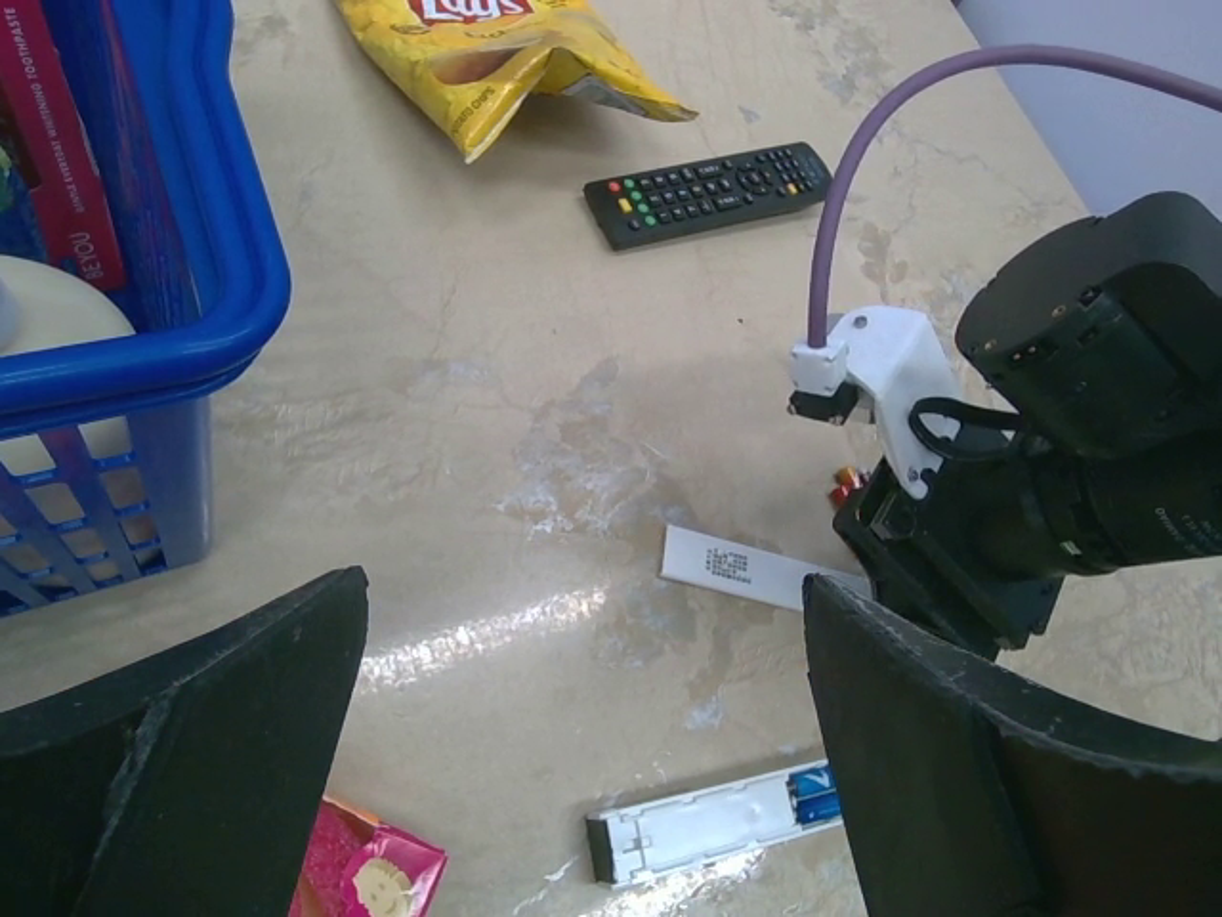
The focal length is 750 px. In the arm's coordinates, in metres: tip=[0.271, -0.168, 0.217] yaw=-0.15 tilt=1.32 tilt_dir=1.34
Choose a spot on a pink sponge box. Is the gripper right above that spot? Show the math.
Pink sponge box: at (44, 142)
Spot straight below the gripper: (450, 723)
Gap right in the picture ≈ -0.176 m
Gap up in the picture ≈ 0.178 m
Picture right, in the arm's axes = (cos(yaw), sin(yaw)) = (cos(-0.15), sin(-0.15)) = (0.989, -0.149)
Picture up, in the arm's axes = (-sin(yaw), cos(yaw)) = (0.149, 0.989)
Move = gap right × picture right + gap up × picture up = -0.176 × (0.989, -0.149) + 0.178 × (0.149, 0.989) = (-0.148, 0.202) m
New position = tip + move = (0.271, -0.168) + (-0.148, 0.202) = (0.123, 0.034) m
Length of the move = √((-0.148)² + 0.202²) = 0.250 m
Lined up (within 0.02 m)? 0.250 ≥ 0.02, so no
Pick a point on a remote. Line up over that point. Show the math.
Remote: at (659, 205)
Spot straight below the gripper: (450, 723)
Gap right in the picture ≈ 0.094 m
Gap up in the picture ≈ 0.310 m
Picture right, in the arm's axes = (cos(yaw), sin(yaw)) = (cos(-0.15), sin(-0.15)) = (0.989, -0.149)
Picture up, in the arm's axes = (-sin(yaw), cos(yaw)) = (0.149, 0.989)
Move = gap right × picture right + gap up × picture up = 0.094 × (0.989, -0.149) + 0.310 × (0.149, 0.989) = (0.139, 0.293) m
New position = tip + move = (0.271, -0.168) + (0.139, 0.293) = (0.410, 0.125) m
Length of the move = √(0.139² + 0.293²) = 0.324 m
Already lined up (within 0.02 m)? 0.324 ≥ 0.02, so no
